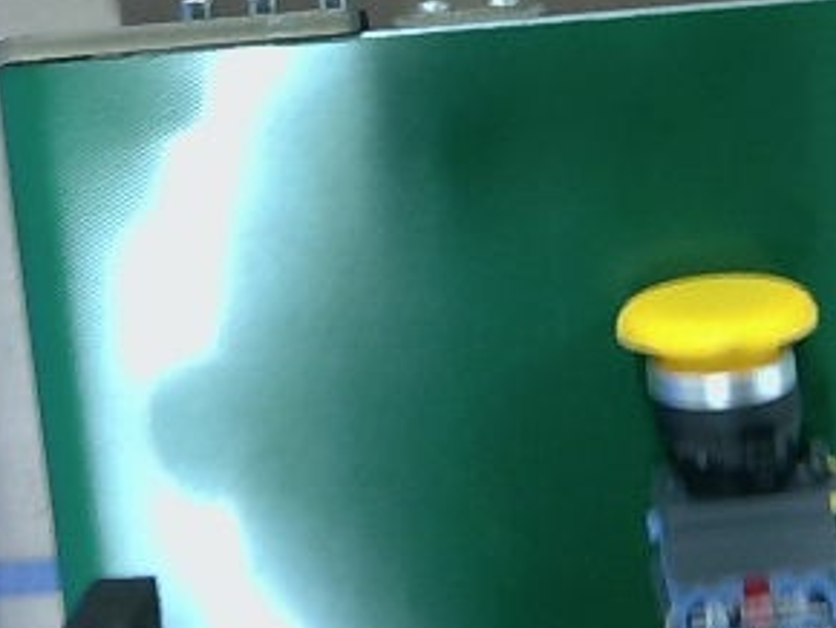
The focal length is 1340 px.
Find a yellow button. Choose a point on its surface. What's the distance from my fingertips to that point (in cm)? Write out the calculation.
Where the fingertips would meet: pixel (581, 602), depth ≈ 16.0 cm
Yellow button: pixel (716, 321), depth ≈ 27.1 cm
Forward = object depth - fingertip depth = 27.1 - 16.0 = 11.1 cm
Right of the fingertips ≈ 3.6 cm
Down from the fingertips ≈ -1.7 cm
Total distance = √(forward² + right² + down²) = √(11.1² + 3.6² + (-1.7)²) = 11.8 cm
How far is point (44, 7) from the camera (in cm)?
34.5
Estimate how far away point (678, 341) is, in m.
0.270
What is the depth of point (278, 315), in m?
0.280
